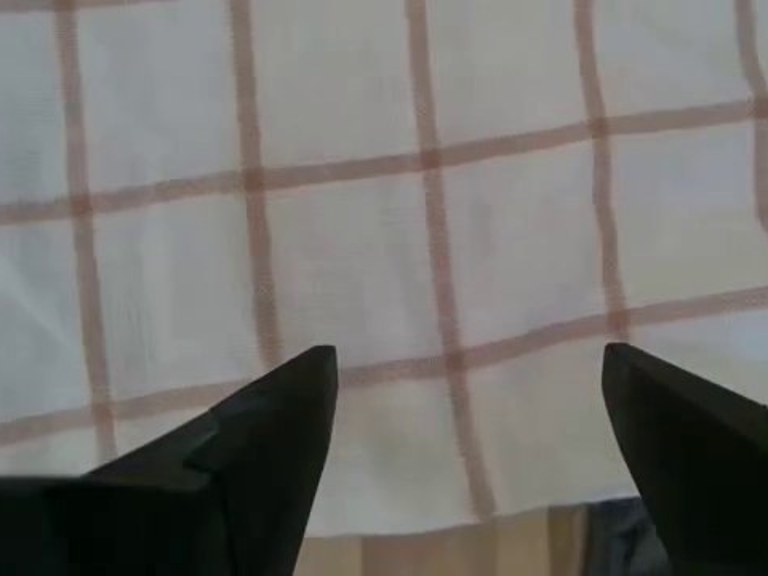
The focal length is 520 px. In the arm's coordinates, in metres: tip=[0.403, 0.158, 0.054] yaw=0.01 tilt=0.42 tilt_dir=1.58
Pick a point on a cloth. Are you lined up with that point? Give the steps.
Cloth: pixel (460, 186)
Where the gripper would land: (456, 357)
Error right in the picture ≈ 0.001 m
Error up in the picture ≈ 0.057 m
Picture right, in the arm's axes = (cos(yaw), sin(yaw)) = (cos(0.01), sin(0.01)) = (1.000, 0.010)
Picture up, in the arm's axes = (-sin(yaw), cos(yaw)) = (-0.010, 1.000)
Move = error right × picture right + error up × picture up = 0.001 × (1.000, 0.010) + 0.057 × (-0.010, 1.000) = (0.000, 0.057) m
Goal = tip + move = (0.403, 0.158) + (0.000, 0.057) = (0.403, 0.215) m
Distance to move = √(0.000² + 0.057²) = 0.057 m
Lined up (within 0.02 m)? 0.057 ≥ 0.02, so no
